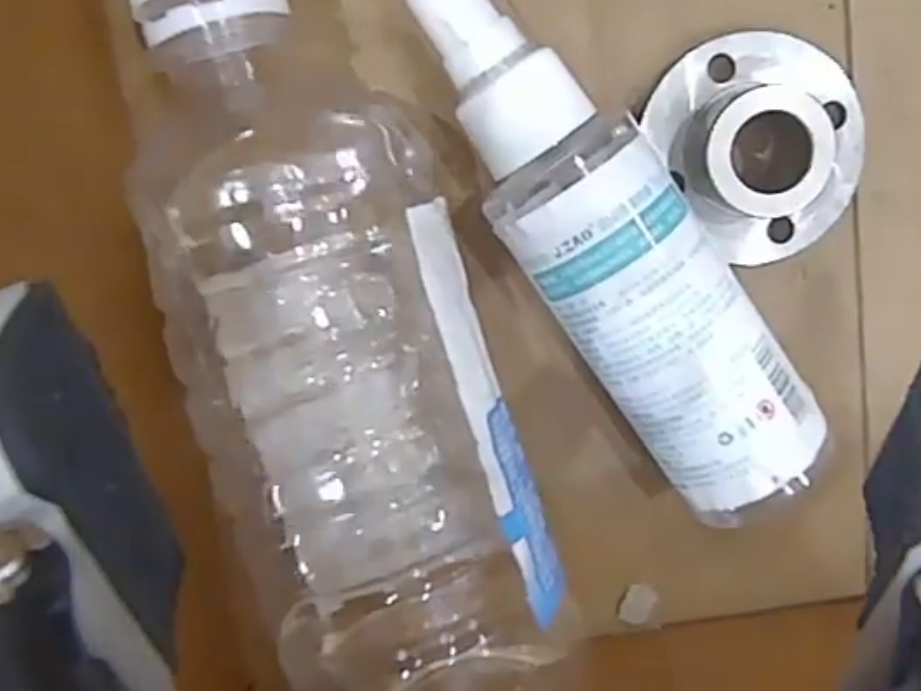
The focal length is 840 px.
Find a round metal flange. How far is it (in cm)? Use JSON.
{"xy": [759, 122], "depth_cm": 18.3}
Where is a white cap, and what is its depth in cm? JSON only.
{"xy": [526, 103], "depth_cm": 17.6}
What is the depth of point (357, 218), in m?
0.161
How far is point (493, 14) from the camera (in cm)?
17.9
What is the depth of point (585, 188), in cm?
17.2
